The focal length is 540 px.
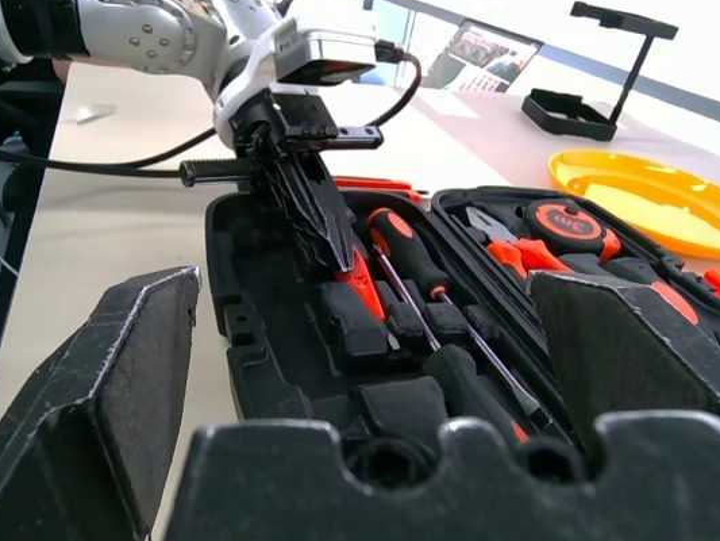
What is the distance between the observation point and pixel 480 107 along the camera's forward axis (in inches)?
28.74

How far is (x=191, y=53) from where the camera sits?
0.312 m

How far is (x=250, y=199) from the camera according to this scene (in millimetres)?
312

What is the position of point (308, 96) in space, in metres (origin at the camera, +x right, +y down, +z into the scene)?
(-0.028, -0.097, 0.297)

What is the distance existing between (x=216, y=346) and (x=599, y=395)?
20.4cm

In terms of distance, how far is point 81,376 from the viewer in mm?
60

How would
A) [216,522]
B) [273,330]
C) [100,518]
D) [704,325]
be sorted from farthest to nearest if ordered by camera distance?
[704,325], [273,330], [100,518], [216,522]

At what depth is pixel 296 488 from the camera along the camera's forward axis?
4.5cm

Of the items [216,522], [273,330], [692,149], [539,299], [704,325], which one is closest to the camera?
[216,522]

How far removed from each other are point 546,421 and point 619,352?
0.541 ft

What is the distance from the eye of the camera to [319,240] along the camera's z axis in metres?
0.283

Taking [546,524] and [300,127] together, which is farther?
[300,127]

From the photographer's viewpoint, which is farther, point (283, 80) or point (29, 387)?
point (283, 80)

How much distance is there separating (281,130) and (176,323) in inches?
8.00

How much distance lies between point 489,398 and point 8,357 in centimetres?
20.8

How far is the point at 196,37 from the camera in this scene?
1.006 ft

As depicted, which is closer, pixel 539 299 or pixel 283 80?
pixel 539 299

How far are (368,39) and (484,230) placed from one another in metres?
0.150

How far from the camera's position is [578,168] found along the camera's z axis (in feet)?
1.805

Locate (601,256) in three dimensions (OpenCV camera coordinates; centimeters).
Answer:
(16.1, -1.0, 36.4)

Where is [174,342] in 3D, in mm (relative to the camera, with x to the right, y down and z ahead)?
(-30, 12, 86)

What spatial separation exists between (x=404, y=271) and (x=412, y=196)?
0.465ft

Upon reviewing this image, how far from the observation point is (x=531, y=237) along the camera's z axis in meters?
0.370
